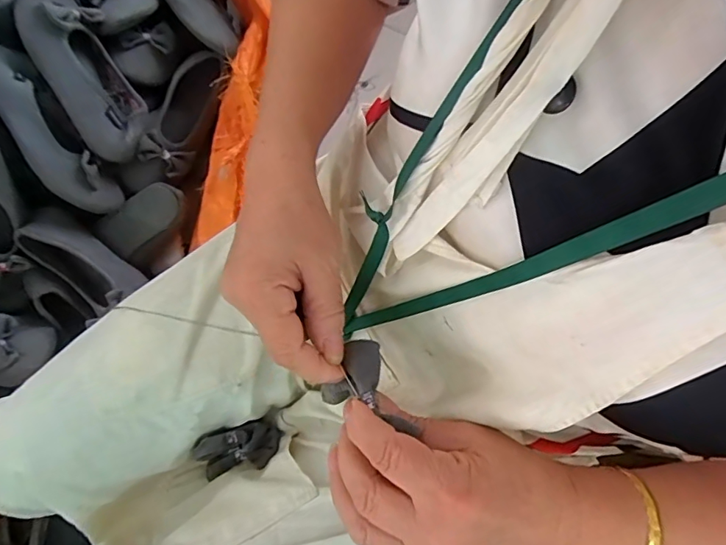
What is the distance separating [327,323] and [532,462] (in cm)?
13.4

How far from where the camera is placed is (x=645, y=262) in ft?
0.573

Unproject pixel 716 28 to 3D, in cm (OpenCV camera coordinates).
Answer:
(10.5, -7.3, 14.7)

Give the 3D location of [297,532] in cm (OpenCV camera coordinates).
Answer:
(-5.1, 20.1, 37.3)

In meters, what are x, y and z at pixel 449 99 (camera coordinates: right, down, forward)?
(0.038, -0.076, 0.213)

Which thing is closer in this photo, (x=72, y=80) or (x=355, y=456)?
(x=355, y=456)

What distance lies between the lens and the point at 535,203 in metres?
0.210

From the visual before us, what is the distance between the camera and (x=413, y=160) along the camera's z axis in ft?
0.769

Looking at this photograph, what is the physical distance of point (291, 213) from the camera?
0.278 metres

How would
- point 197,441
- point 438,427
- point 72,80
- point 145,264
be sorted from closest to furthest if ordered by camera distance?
1. point 438,427
2. point 197,441
3. point 72,80
4. point 145,264

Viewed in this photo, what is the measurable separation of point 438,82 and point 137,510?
1.554 feet

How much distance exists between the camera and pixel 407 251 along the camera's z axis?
0.272m

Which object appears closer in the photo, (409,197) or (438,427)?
(409,197)

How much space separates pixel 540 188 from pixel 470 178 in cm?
3.0

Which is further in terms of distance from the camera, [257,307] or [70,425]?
[70,425]

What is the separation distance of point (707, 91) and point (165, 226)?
628mm

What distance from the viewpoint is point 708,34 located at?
0.491 ft

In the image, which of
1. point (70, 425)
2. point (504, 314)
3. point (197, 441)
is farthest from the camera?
point (197, 441)

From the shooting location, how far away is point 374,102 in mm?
449

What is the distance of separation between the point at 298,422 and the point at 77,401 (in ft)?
0.612

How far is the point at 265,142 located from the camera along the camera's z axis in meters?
0.292

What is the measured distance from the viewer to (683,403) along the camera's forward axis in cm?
18.6

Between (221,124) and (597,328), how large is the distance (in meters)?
0.553
